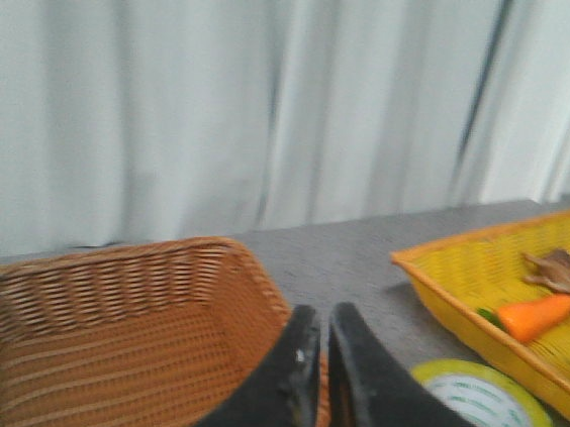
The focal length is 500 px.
In the pointing direction, the distance still to close between the jaws and the brown basket located at <126, 340> is 26.8 centimeters.
In the pointing direction, the distance still to close between the jaws and the tape located at <472, 389> is 22.5 centimeters.
The gripper's vertical error to the tape located at <472, 389>, expressed in its own frame, is 19.0 centimeters down.
For alignment with the brown basket located at <126, 340>, the direction of travel is left.
Relative to the end effector, the tape located at <472, 389> falls on the right.
